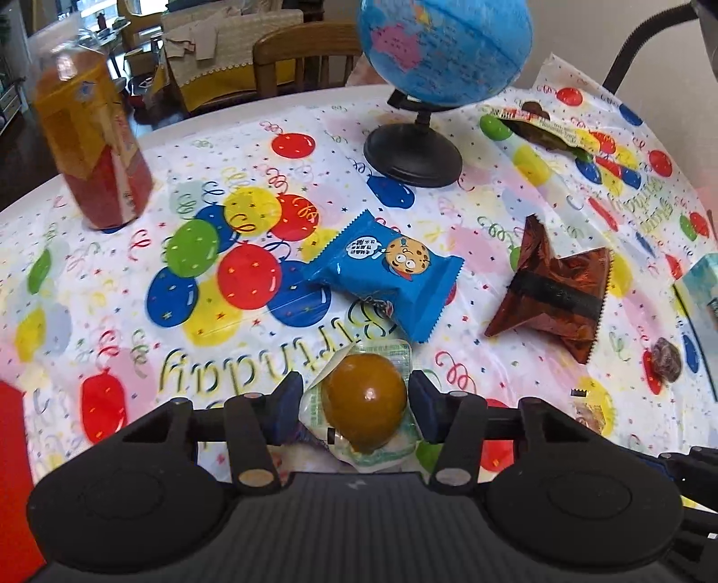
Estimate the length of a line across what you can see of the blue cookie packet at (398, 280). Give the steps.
Actual size ≈ 8.2 cm
Edges: (327, 244), (445, 304)
Size in pixels = √((445 - 327)² + (304 - 244)²) = 132 px
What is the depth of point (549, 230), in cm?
27.4
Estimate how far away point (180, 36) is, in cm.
101.7
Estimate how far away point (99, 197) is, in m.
0.20
